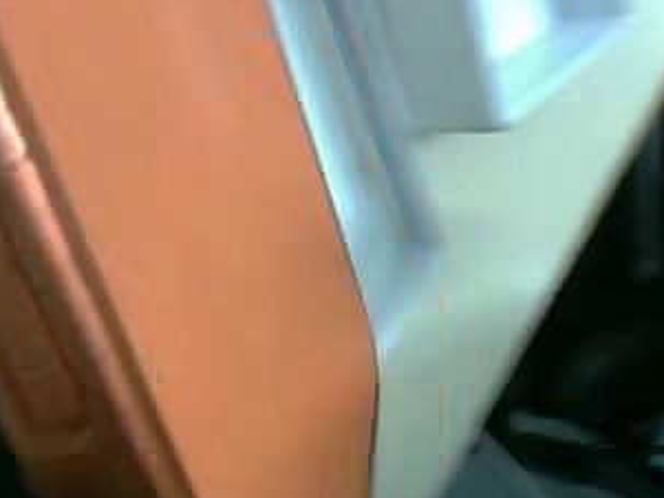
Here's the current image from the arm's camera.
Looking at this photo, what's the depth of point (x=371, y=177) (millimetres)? 187 mm
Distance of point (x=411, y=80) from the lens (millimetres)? 192 mm
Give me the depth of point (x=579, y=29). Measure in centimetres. 25.1 cm
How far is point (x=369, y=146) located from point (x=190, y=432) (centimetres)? 12.8 cm
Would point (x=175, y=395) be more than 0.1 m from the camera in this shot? No
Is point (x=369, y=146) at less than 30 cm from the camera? Yes
